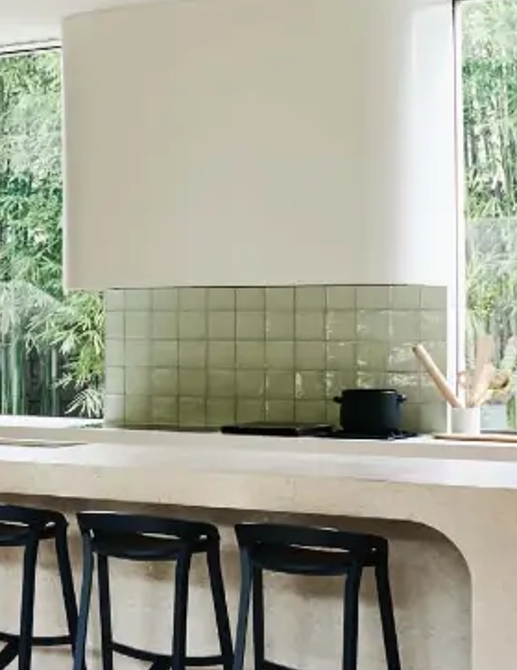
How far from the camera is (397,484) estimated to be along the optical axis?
4108 mm

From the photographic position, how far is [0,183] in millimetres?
7876

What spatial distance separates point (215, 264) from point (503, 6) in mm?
1695

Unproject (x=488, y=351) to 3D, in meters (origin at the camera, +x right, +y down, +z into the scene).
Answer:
(0.99, 0.07, 6.43)

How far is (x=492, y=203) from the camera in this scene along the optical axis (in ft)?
21.5

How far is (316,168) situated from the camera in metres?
6.23

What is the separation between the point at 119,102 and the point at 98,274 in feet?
2.57

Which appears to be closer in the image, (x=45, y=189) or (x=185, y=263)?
(x=185, y=263)

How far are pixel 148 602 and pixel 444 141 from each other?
8.70 ft

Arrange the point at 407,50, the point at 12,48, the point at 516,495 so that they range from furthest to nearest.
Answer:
the point at 12,48 → the point at 407,50 → the point at 516,495

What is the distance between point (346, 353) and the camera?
6.76 meters

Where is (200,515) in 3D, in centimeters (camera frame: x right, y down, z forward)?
(-19, 59, 486)

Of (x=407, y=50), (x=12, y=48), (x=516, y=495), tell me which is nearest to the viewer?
(x=516, y=495)

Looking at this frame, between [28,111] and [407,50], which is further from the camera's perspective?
[28,111]

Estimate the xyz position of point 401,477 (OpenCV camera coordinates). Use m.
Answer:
(0.40, 0.40, 4.23)

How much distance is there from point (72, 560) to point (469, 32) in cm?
305

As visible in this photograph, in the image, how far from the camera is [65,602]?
4827 mm

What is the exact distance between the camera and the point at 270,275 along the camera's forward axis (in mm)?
6311

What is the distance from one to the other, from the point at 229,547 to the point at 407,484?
878 millimetres

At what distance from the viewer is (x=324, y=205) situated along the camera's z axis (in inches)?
244

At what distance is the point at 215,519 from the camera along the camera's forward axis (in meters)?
4.83

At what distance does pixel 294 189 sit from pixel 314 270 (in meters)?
0.36

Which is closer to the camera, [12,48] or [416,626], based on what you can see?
[416,626]
